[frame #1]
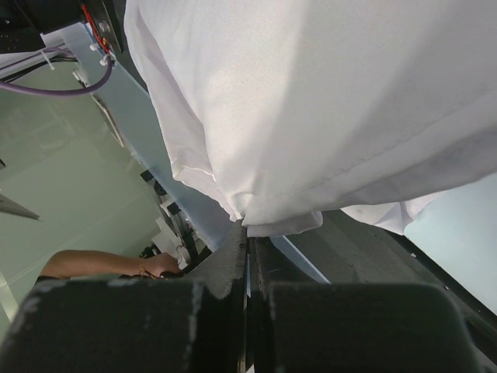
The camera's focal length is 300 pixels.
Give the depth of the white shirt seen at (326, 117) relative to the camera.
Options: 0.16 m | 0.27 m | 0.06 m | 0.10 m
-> 0.10 m
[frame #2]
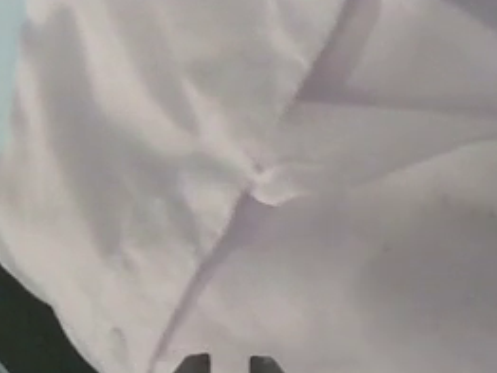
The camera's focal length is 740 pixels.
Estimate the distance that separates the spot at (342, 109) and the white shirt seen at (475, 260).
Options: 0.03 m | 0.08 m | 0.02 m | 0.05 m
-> 0.05 m
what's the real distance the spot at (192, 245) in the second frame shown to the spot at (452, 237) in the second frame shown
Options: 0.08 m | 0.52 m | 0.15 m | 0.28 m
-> 0.08 m
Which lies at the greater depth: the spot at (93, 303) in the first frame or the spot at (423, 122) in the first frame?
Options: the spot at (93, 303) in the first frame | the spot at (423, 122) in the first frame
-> the spot at (423, 122) in the first frame
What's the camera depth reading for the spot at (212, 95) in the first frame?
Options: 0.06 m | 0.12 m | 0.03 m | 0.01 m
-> 0.12 m
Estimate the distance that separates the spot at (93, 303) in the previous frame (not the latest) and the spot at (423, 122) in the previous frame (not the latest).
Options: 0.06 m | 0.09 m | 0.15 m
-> 0.09 m
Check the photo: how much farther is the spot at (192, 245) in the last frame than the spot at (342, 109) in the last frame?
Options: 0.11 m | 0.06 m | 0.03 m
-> 0.03 m
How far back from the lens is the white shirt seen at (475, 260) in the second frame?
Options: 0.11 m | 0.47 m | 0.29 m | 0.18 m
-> 0.18 m
